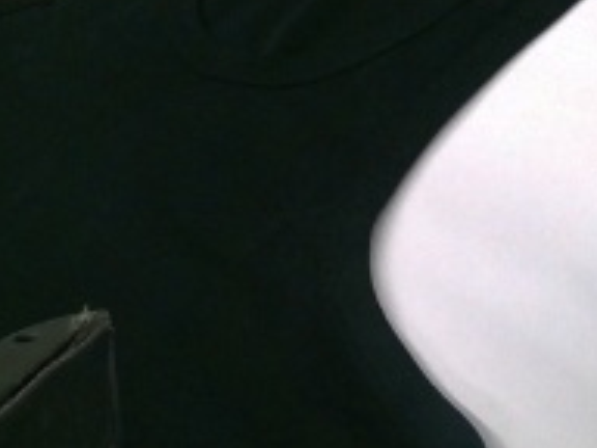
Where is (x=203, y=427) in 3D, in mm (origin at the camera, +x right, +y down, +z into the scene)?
(-27, 60, 199)

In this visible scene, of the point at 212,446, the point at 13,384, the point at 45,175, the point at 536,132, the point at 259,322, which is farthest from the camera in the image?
the point at 45,175

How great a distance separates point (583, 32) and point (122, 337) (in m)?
0.209

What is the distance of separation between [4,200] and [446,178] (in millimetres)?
168

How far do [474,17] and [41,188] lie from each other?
0.609 feet

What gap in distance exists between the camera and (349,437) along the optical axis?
18.6 centimetres

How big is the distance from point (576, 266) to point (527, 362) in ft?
0.123

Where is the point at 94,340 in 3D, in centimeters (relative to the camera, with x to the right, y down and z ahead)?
(-2.4, 1.4, 8.4)

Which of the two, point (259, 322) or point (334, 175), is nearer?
point (259, 322)

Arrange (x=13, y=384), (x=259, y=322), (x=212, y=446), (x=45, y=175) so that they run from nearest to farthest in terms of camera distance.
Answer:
(x=13, y=384)
(x=212, y=446)
(x=259, y=322)
(x=45, y=175)

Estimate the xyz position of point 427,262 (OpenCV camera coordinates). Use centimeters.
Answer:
(4.2, 1.3, 21.8)

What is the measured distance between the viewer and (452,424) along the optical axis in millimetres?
178

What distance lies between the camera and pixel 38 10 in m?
0.349

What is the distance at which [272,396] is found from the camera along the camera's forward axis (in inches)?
7.87

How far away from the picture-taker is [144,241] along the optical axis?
247 mm

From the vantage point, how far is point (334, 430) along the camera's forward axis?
0.617 feet

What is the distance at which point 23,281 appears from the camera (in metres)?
0.248

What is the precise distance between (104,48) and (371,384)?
207mm

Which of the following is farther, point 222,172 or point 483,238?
point 222,172

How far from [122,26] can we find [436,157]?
0.545ft

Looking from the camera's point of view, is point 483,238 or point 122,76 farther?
point 122,76

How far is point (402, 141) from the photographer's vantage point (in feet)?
0.815

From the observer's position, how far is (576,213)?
0.709 ft
